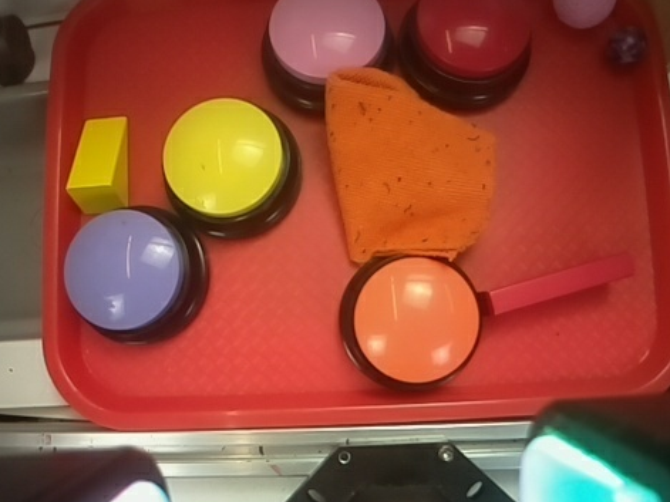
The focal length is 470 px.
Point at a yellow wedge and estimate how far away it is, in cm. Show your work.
Location: (98, 165)
Opposite edges: (71, 166), (127, 166)
Size in the image = 127 − 71 = 56 px
Actual size ≈ 3.3 cm
Depth = focal length × actual size ÷ size in the image = 470 × 3.3 ÷ 56 = 27.7 cm
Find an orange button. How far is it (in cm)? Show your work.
Location: (411, 319)
Opposite edges: (339, 322), (481, 322)
Size in the image = 481 − 339 = 142 px
Actual size ≈ 8.2 cm
Depth = focal length × actual size ÷ size in the image = 470 × 8.2 ÷ 142 = 27.1 cm
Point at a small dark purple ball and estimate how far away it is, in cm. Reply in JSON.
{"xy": [626, 46], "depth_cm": 29.9}
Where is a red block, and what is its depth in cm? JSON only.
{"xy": [556, 286], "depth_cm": 27.5}
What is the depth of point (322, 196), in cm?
29.9
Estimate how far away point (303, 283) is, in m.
0.29
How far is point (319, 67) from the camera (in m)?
0.27
